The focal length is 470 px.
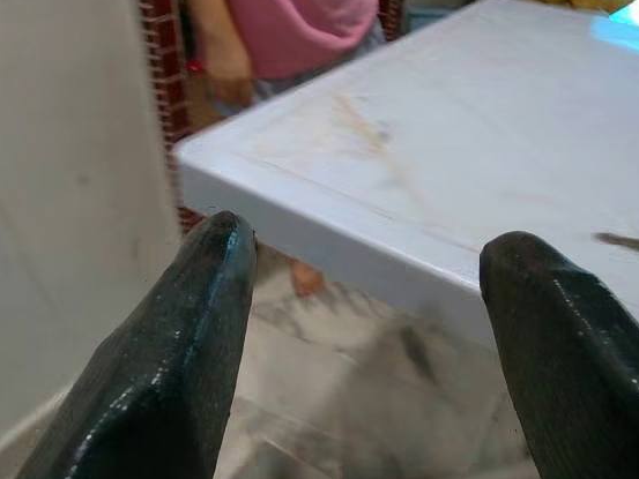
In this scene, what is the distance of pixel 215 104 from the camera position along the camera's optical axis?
2.775 feet

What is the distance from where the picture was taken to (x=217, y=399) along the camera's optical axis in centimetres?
7.5

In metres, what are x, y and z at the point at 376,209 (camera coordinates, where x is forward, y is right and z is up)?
(0.299, 0.036, 0.019)

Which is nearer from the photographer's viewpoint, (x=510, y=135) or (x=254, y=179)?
(x=254, y=179)

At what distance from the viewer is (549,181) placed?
13.39 inches

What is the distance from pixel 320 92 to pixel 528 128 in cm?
19.1

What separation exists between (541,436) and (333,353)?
3.306 ft

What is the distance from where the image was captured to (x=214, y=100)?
83.5cm

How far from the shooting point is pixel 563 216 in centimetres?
30.7

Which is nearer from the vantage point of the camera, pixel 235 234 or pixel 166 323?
pixel 166 323

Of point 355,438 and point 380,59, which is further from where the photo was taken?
point 355,438

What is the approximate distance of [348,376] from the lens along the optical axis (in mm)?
1014

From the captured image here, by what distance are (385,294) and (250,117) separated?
20.3cm

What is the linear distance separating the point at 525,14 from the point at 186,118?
0.645 metres

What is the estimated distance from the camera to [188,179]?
345 millimetres

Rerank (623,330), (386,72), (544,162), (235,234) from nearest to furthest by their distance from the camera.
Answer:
1. (623,330)
2. (235,234)
3. (544,162)
4. (386,72)

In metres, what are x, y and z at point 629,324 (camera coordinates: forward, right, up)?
(0.064, 0.043, -0.012)

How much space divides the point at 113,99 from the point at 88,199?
0.172m

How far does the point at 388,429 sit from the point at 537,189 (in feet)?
2.363

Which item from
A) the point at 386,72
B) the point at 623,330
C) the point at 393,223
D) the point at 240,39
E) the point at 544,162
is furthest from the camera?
the point at 240,39

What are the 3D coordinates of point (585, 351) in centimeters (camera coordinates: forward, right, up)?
(6.3, 3.6, -1.5)

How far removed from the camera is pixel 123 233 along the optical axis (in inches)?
34.35

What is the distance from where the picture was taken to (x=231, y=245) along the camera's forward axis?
0.084m
